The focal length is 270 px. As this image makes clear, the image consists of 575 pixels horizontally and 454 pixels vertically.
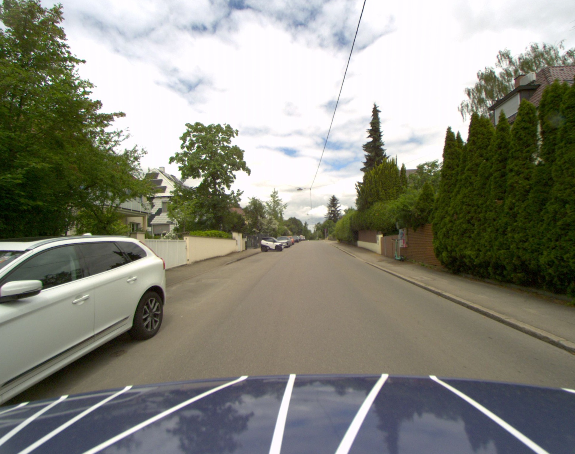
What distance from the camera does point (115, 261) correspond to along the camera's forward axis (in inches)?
161

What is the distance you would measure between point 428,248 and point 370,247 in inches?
428

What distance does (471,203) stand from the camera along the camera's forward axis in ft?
27.2

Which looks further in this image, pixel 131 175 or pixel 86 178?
pixel 131 175

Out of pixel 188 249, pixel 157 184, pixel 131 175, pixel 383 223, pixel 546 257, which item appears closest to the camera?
pixel 546 257

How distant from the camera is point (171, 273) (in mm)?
13058

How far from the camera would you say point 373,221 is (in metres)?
19.5

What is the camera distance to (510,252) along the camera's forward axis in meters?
6.68

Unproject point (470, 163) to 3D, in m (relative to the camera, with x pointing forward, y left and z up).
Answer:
(8.61, -5.79, 1.99)

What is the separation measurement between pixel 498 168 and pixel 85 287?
9.40 m

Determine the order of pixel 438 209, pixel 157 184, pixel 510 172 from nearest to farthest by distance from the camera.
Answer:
pixel 510 172
pixel 438 209
pixel 157 184

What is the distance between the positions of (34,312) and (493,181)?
380 inches

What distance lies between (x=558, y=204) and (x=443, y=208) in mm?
4164

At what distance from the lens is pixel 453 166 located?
9.44m

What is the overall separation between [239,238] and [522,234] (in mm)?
22877

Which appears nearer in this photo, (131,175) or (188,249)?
(131,175)

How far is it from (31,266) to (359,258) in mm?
16952

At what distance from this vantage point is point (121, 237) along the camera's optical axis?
10329 mm

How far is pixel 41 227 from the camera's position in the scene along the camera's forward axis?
7152 millimetres

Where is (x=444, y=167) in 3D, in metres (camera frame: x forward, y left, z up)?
(9.80, -5.67, 2.11)

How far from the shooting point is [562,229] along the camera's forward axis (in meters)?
5.24

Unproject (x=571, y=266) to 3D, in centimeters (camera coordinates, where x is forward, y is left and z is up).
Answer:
(508, -545, -76)
